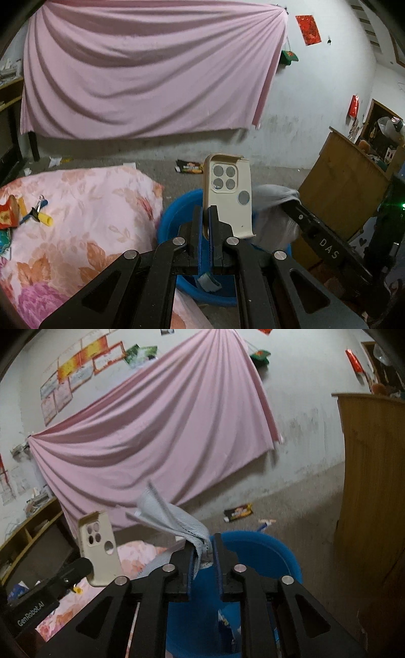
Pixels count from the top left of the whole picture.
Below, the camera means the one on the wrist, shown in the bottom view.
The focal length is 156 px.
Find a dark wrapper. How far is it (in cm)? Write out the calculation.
Position in the image: (238, 512)
Edge pixels: (223, 517), (252, 508)
Size in the image = sqrt((252 - 223)^2 + (517 - 508)^2) = 30 px
True size ≈ 22.7 cm
Distance from the camera = focal length * true size / size in the image = 156 * 22.7 / 30 = 118.0 cm
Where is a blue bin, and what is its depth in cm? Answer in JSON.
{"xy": [268, 551], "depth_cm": 25.6}
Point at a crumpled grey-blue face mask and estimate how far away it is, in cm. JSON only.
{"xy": [167, 516], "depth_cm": 11.0}
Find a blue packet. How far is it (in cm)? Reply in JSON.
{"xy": [225, 620], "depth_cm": 33.9}
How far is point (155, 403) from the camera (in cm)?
82.0
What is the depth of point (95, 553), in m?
0.122
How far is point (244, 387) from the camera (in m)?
0.789
